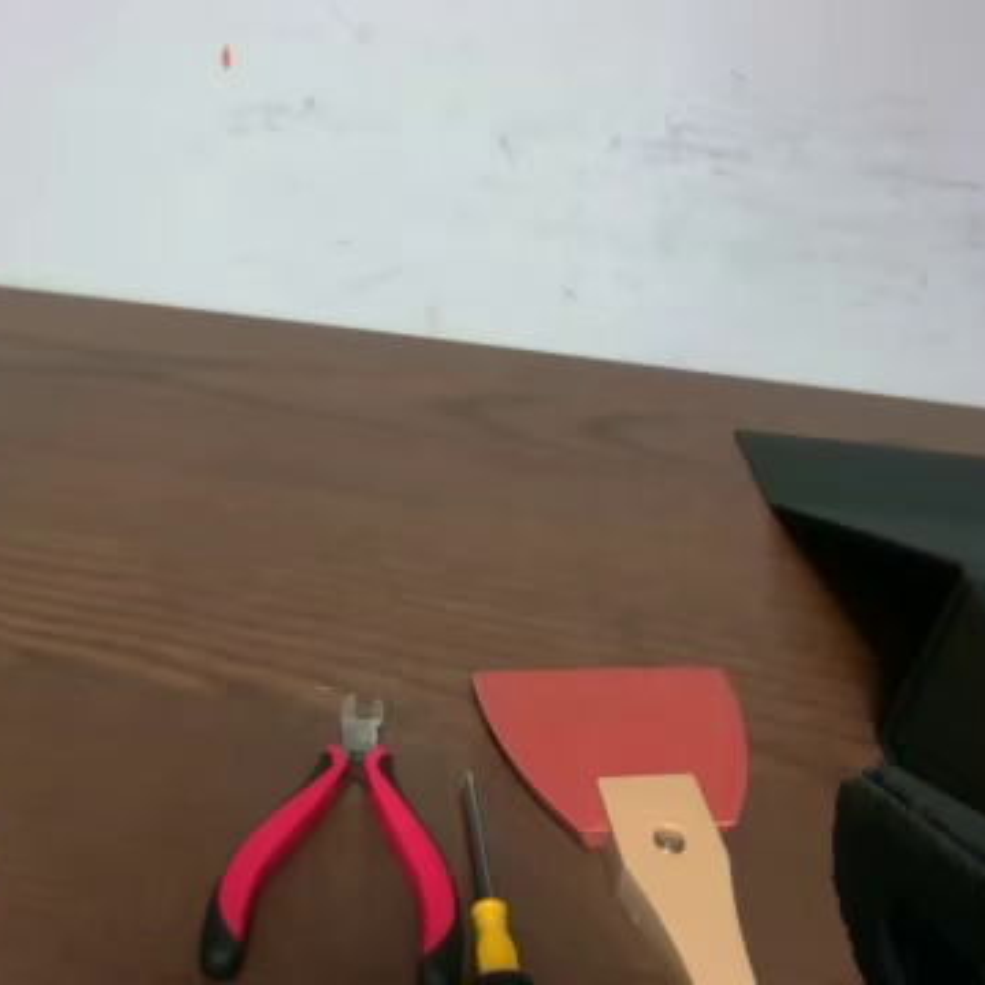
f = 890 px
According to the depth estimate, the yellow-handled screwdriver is 251 millimetres from the camera.
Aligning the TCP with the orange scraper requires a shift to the right.
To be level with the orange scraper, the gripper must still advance 168 millimetres.
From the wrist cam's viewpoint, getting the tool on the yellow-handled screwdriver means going down.
